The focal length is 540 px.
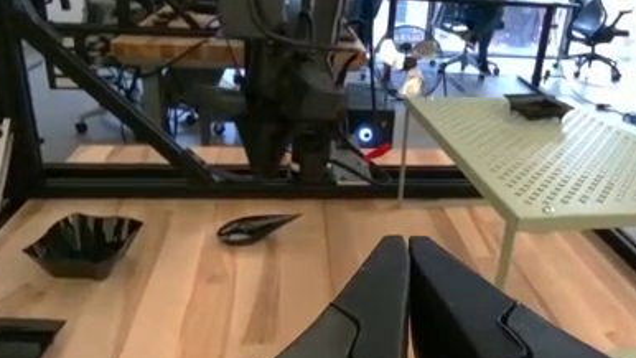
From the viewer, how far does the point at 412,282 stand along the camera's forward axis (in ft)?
0.285

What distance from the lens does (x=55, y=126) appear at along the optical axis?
3013 mm

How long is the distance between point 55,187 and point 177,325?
324 mm

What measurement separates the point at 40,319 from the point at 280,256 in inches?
9.16

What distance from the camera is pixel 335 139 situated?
2.407 ft

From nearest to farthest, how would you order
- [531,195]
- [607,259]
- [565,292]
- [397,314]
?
1. [397,314]
2. [531,195]
3. [565,292]
4. [607,259]

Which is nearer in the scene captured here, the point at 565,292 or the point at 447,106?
the point at 565,292

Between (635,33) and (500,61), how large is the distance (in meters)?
1.223

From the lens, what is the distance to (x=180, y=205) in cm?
70.7

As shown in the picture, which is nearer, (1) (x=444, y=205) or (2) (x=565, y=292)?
(2) (x=565, y=292)

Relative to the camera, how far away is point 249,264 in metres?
0.587

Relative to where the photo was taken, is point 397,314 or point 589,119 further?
point 589,119

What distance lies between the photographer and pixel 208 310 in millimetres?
516

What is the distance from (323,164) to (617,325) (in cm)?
40.1

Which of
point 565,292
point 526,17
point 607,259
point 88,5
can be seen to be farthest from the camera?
point 526,17

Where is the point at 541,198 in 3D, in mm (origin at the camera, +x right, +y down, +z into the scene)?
(174, 15, 403)

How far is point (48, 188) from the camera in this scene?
2.341ft

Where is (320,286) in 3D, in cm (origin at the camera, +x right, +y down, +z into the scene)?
(0.4, 11.0, 55.3)

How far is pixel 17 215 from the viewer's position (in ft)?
2.211

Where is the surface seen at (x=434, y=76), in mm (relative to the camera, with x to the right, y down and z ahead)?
(875, -766, 3948)

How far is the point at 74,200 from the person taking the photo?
2.321 feet

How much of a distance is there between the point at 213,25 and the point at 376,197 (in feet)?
3.996

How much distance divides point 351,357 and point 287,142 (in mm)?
532
